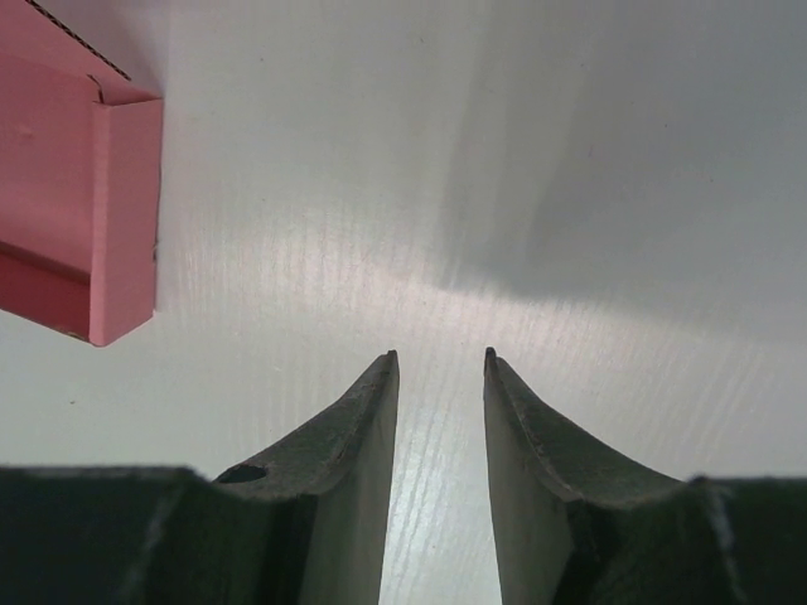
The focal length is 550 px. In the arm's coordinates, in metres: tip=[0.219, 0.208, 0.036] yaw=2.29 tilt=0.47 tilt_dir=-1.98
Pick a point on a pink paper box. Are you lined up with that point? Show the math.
Pink paper box: pixel (34, 126)
Where the gripper would land: (460, 314)
Gap right in the picture ≈ -0.143 m
Gap up in the picture ≈ 0.054 m
Picture right, in the arm's axes = (cos(yaw), sin(yaw)) = (cos(2.29), sin(2.29)) = (-0.659, 0.752)
Picture up, in the arm's axes = (-sin(yaw), cos(yaw)) = (-0.752, -0.659)
Move = gap right · picture right + gap up · picture up = -0.143 · (-0.659, 0.752) + 0.054 · (-0.752, -0.659) = (0.054, -0.143) m
New position = tip + move = (0.219, 0.208) + (0.054, -0.143) = (0.273, 0.065) m
Distance to move = √(0.054² + (-0.143)²) = 0.153 m
Lined up (within 0.02 m)? 0.153 ≥ 0.02, so no
